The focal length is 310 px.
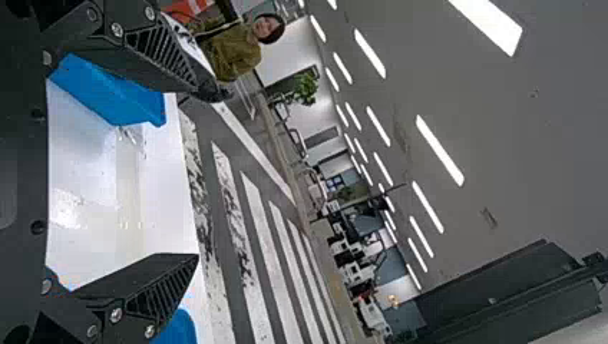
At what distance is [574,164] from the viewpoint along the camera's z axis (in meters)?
2.306

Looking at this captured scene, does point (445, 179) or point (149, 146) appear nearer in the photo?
point (149, 146)

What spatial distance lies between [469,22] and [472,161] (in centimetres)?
172.1

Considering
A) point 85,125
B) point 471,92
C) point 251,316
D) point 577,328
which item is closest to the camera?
point 85,125

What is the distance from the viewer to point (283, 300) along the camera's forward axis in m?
3.371

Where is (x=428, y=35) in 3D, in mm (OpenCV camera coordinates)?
(1374, -1565, 3571)

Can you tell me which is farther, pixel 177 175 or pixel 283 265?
pixel 283 265

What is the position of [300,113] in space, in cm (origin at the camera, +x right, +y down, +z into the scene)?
(-22.6, -151.0, 830.8)

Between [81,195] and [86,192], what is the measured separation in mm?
11

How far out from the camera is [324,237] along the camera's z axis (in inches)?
291.22

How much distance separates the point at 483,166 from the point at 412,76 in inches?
65.37

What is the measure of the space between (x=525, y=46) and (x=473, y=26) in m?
0.608

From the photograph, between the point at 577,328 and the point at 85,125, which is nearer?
the point at 85,125

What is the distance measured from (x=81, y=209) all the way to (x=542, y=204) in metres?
3.495

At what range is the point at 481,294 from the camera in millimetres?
1405

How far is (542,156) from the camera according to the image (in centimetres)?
259.9

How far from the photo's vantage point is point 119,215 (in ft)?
1.453

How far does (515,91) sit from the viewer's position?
2.587 meters

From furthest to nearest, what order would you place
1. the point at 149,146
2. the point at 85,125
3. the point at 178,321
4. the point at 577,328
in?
1. the point at 577,328
2. the point at 149,146
3. the point at 85,125
4. the point at 178,321

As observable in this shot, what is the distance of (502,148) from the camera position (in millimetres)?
3107

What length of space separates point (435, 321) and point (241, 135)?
13.872 feet

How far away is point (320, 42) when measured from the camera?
287.55 inches

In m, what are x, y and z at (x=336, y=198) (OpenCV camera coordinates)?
(0.764, 0.782, 8.722)
